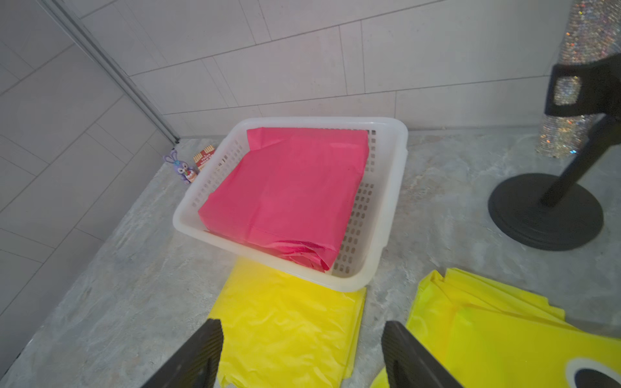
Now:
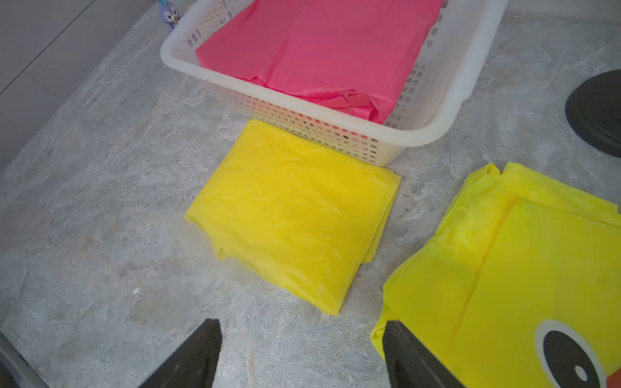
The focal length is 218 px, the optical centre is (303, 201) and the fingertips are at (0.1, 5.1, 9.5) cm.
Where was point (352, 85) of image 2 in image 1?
[305, 237]
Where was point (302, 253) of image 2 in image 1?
[290, 375]
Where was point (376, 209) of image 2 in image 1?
[348, 323]
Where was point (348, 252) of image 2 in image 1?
[329, 370]
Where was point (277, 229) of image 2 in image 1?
[269, 352]
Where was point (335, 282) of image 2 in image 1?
out of view
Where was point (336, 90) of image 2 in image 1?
[295, 242]
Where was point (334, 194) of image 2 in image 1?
[312, 312]
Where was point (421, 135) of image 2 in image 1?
[354, 282]
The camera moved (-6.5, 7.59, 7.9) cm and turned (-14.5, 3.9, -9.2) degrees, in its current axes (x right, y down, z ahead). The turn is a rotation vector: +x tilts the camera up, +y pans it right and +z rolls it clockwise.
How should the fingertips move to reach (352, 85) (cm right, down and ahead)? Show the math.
In image 1: (305, 237)
Lens distortion: small, but non-square pixels can throw off triangulation
Estimated depth ≈ 21.5 cm
Right of the camera ≈ 4.9 cm
Down from the camera ≈ -10.8 cm
Offset = (right, down, depth) - fingertips = (4.9, -10.8, 21.5) - (0.1, 5.1, 9.5) = (4.8, -15.9, 12.0) cm
Between the fingers? no
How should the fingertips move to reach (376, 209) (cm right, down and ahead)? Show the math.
In image 1: (348, 323)
Lens distortion: small
Corrected for the turn = (348, 323) rotated by (14.5, -3.9, 9.2) degrees = (315, 262)
Shift in x = 315 - 376 = -61 px
Pixels from centre = 315 - 303 = 12 px
Depth = (focal length · move right - pixels from centre · move ahead) / shift = (218 · (-6.5) - 12 · 7.9) / (-61) = (-1417 - 94.8) / (-61) = -1511.8 / (-61) = 24.8 cm
Right of the camera = (x - centre x) · depth / focal length = (376 - 303) · 24.8 / 218 = 8.3 cm
Down from the camera = (y - centre y) · depth / focal length = (209 - 201) · 24.8 / 218 = 0.9 cm
Offset = (right, down, depth) - fingertips = (8.3, 0.9, 24.8) - (0.1, 5.1, 9.5) = (8.2, -4.2, 15.3) cm
Between the fingers? no
